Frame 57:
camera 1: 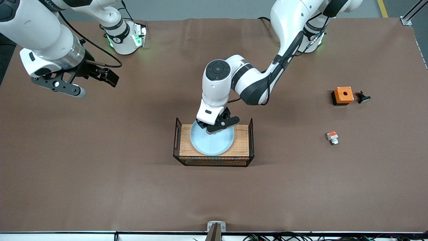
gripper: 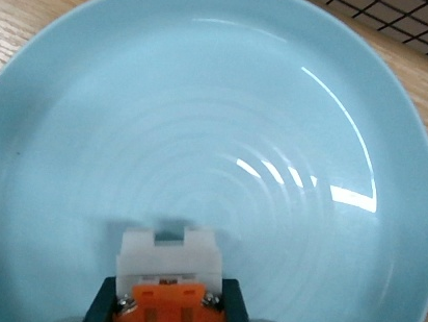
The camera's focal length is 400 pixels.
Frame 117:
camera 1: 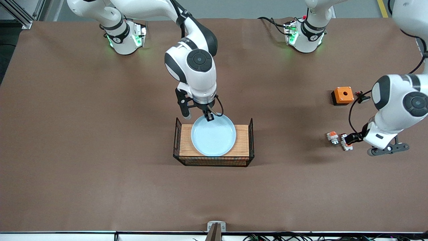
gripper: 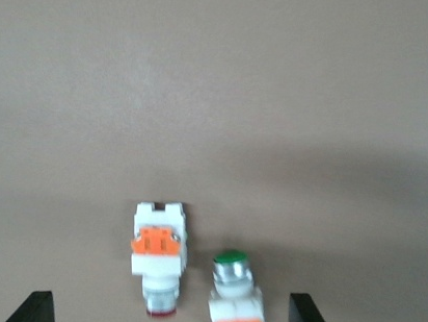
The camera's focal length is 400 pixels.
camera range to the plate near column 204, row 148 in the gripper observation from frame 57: 6.3 in
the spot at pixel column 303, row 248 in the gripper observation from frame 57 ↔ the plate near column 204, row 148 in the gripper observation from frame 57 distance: 2.3 in
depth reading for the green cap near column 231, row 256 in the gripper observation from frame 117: 11.8 in
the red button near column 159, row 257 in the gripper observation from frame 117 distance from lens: 11.3 in
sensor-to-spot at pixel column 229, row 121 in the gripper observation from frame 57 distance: 6.4 in
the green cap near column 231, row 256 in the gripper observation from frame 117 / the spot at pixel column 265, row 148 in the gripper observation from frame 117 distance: 3.3 in
